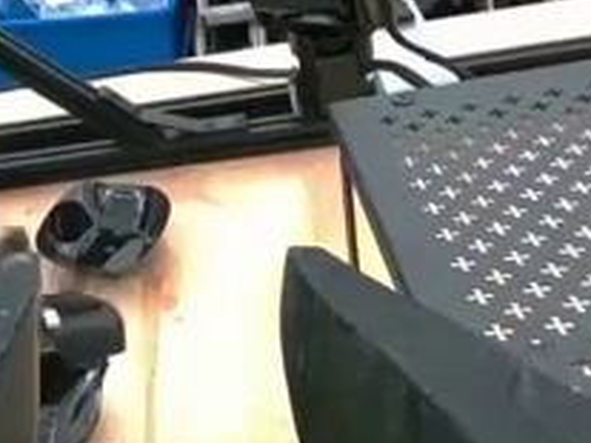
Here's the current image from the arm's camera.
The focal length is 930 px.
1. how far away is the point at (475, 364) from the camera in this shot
about 8.2 cm
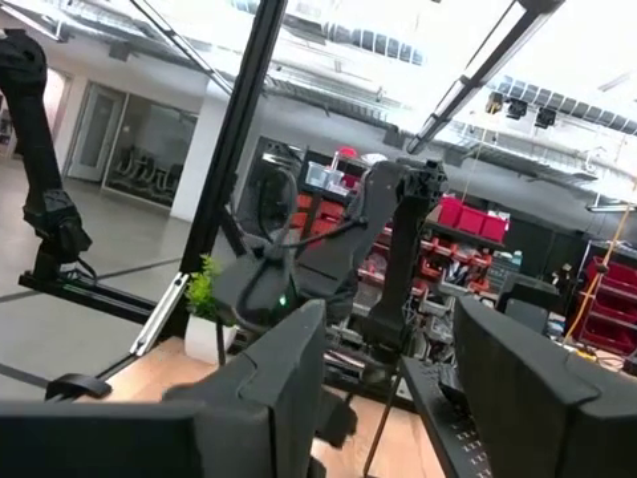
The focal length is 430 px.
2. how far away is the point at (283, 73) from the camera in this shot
about 467.1 cm
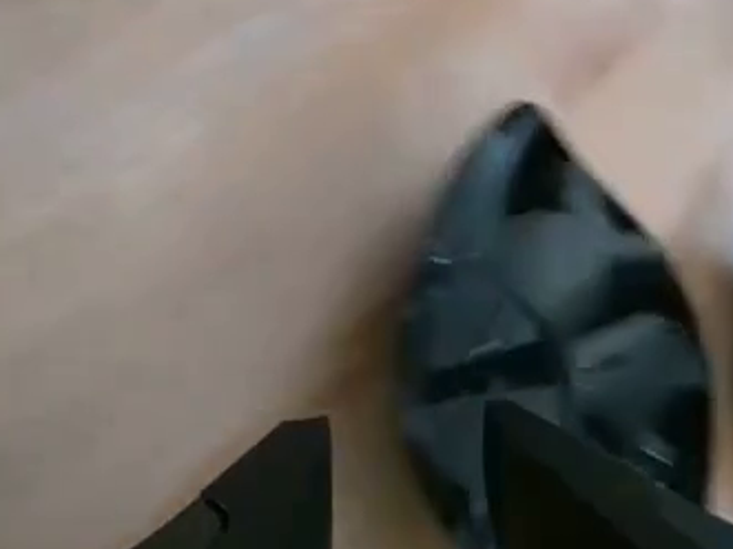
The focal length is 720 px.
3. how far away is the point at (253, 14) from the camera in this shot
about 16.6 cm
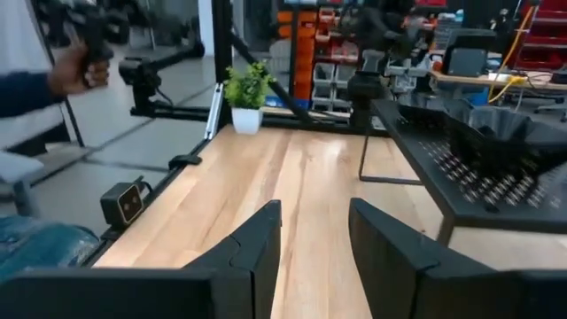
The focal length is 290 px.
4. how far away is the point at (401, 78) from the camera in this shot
about 212.0 cm
